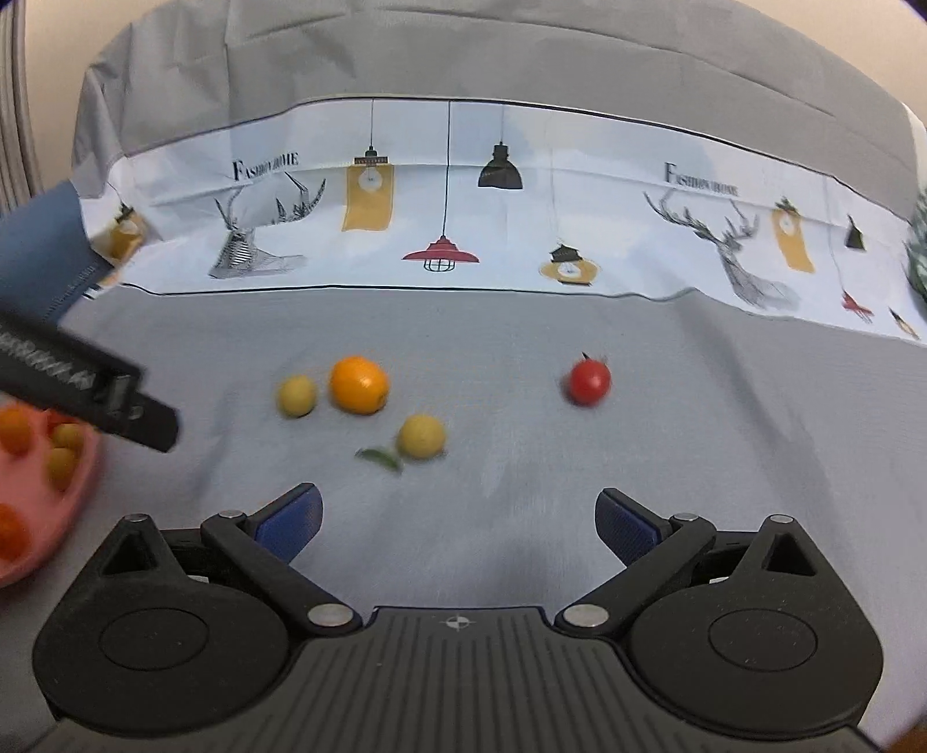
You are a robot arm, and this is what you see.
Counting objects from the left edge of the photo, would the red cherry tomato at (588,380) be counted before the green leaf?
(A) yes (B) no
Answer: B
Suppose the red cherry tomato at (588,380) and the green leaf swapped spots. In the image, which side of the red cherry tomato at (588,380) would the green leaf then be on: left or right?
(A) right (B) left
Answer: A
